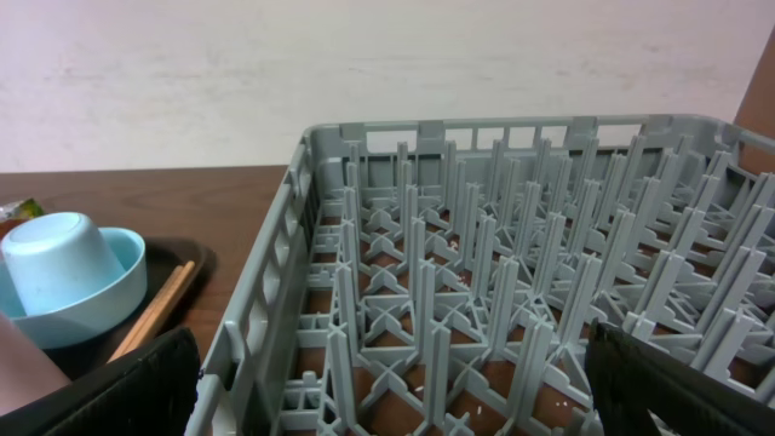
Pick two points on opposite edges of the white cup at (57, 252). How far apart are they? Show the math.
Actual size ≈ 7.1 cm
Edge pixels: (41, 217), (79, 300)
Size in the image = √((79 − 41)² + (300 − 217)²) = 91 px
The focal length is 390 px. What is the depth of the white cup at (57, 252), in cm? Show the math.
Depth = focal length × actual size / size in the image = 390 × 7.1 / 91 = 30.4 cm
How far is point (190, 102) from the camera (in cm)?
56.0
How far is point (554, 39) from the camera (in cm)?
51.8
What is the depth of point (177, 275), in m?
0.366
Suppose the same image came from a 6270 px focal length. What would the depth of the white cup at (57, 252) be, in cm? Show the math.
Depth = focal length × actual size / size in the image = 6270 × 7.1 / 91 = 489.2 cm
